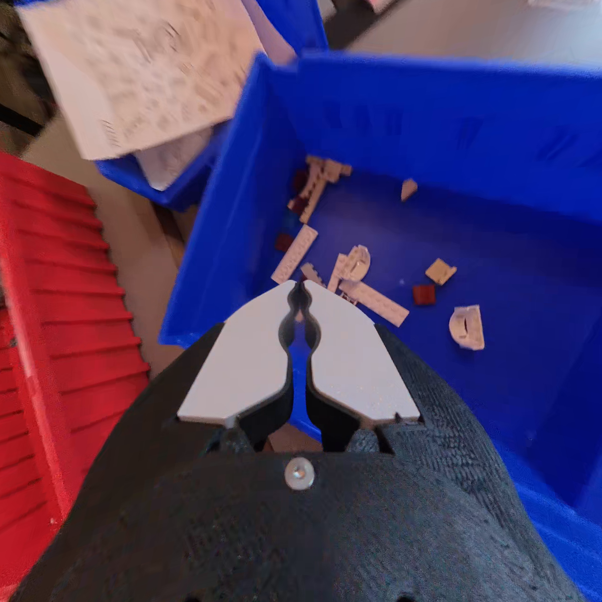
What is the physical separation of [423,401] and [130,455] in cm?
7.2

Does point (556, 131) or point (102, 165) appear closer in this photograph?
point (556, 131)

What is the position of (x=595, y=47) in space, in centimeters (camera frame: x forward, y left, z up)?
(18.8, -22.0, 18.9)

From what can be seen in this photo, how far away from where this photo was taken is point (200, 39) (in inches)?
9.57

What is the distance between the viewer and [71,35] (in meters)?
0.24

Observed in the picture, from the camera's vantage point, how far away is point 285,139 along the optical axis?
21.8cm

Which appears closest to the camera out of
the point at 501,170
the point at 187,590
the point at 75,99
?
the point at 187,590

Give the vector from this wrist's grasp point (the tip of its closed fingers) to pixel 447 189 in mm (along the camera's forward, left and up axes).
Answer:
(70, -125, 85)

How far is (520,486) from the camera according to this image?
0.515ft

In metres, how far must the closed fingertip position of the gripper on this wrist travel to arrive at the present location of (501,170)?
0.16

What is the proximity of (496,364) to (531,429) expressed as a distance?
5.2 cm

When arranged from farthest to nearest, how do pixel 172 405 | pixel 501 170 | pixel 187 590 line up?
pixel 501 170 → pixel 172 405 → pixel 187 590

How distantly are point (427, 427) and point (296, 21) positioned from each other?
0.31 metres

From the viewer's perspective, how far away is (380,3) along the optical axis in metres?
0.24

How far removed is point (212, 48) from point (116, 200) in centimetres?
19.9

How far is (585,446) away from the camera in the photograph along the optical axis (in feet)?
0.51

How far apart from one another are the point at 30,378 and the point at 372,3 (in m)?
0.44

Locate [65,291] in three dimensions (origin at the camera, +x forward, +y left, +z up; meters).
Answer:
(0.245, 0.228, 0.010)

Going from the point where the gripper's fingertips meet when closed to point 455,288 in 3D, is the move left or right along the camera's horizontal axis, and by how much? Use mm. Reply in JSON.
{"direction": "right", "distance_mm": 130}

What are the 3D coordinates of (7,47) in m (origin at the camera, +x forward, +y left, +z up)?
(1.815, 2.106, 1.820)

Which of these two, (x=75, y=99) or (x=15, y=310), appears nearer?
(x=15, y=310)

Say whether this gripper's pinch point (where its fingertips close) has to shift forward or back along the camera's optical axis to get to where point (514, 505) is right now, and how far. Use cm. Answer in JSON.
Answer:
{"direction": "back", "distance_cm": 9.5}

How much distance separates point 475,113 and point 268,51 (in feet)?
0.69

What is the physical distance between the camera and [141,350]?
293 mm

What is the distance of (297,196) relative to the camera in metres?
0.25

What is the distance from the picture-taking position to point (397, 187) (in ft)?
0.75
